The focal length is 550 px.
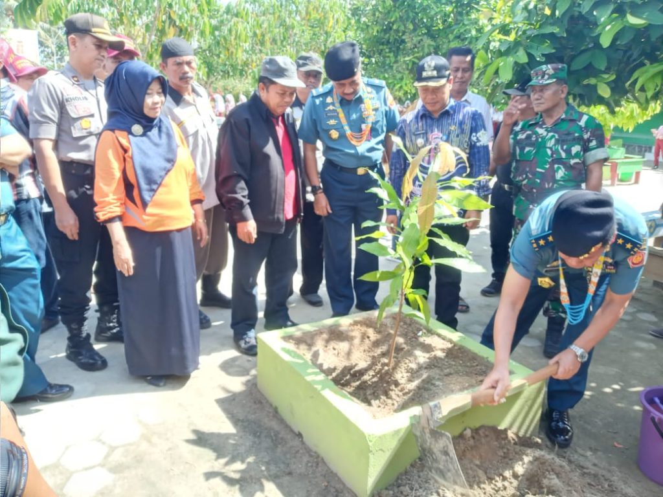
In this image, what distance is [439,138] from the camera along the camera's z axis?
12.0 feet

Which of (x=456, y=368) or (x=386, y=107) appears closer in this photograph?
(x=456, y=368)

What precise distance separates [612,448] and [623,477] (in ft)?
0.79

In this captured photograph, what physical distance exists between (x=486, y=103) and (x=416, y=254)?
7.59 ft

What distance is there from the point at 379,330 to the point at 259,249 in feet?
3.10

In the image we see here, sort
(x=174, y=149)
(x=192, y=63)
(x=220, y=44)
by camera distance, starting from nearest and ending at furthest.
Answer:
(x=174, y=149) → (x=192, y=63) → (x=220, y=44)

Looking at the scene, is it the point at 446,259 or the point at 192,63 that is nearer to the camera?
the point at 446,259

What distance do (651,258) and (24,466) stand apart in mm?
4138

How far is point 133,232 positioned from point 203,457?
124 centimetres

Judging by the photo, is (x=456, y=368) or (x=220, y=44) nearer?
(x=456, y=368)

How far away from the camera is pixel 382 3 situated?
10.3 m

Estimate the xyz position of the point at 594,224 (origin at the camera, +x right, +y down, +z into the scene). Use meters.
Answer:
(0.96, -0.09, 2.02)

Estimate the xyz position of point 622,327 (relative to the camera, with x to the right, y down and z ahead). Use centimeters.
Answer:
(225, 61, 428)

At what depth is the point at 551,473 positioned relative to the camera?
2.38 m

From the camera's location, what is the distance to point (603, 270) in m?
2.53

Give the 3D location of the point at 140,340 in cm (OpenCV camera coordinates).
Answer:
(-107, 51, 312)

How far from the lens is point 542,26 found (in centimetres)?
331

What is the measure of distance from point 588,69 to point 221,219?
107 inches

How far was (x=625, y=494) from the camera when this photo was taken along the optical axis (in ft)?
7.80

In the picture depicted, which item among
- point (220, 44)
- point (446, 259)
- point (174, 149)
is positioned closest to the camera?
point (446, 259)

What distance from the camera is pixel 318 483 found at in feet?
7.98

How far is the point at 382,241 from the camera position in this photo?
615 centimetres

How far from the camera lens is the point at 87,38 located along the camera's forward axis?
3182 millimetres
